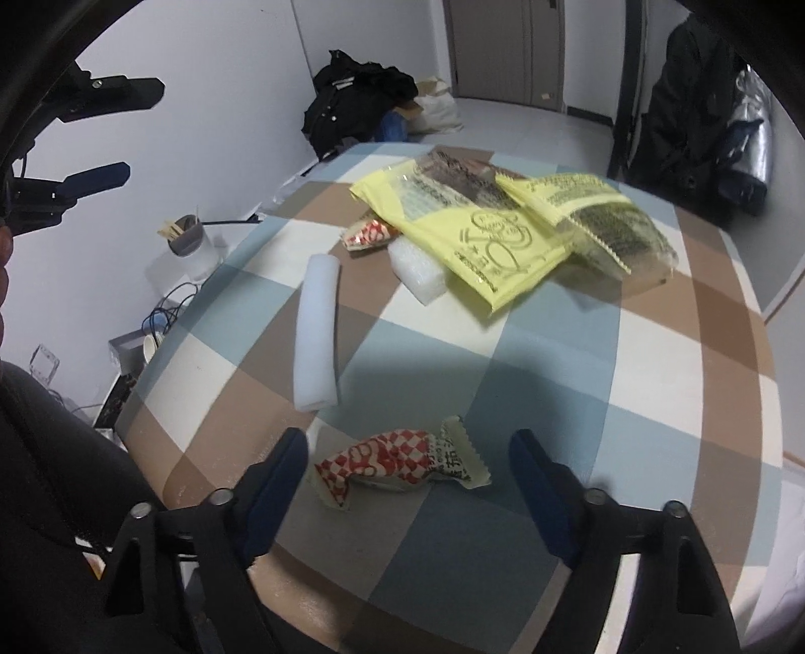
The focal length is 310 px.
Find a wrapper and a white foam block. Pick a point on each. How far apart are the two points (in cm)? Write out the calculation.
Wrapper: pixel (401, 460), depth ≈ 11.2 cm
White foam block: pixel (423, 275), depth ≈ 15.0 cm
Difference across the image ≈ 7.8 cm
Depth difference = 15.0 - 11.2 = 3.8 cm
Distance = sqrt(difference across the image^2 + depth difference^2) = sqrt(7.8^2 + 3.8^2) = 8.7 cm
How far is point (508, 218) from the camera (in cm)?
15.7
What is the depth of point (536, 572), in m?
0.09
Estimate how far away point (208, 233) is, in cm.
76.3
